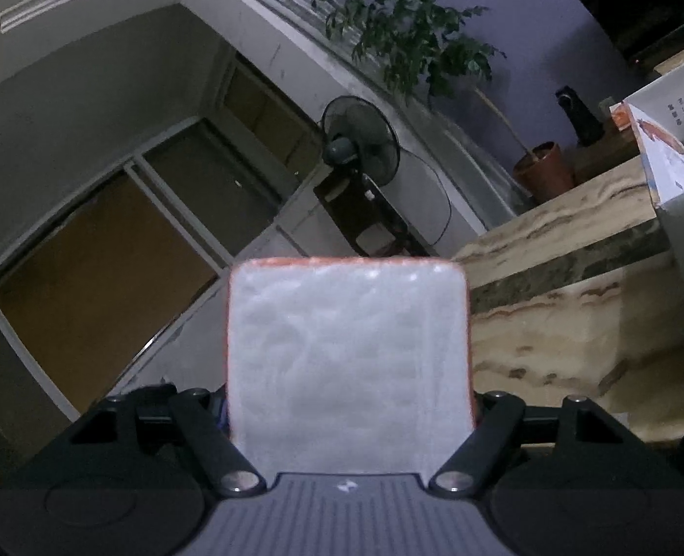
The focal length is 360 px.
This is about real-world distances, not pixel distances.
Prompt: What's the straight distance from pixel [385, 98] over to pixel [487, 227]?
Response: 0.79 m

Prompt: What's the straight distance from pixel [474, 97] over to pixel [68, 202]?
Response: 2.96 m

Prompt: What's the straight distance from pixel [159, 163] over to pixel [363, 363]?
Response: 3.29 m

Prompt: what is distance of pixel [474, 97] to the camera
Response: 1.59 m

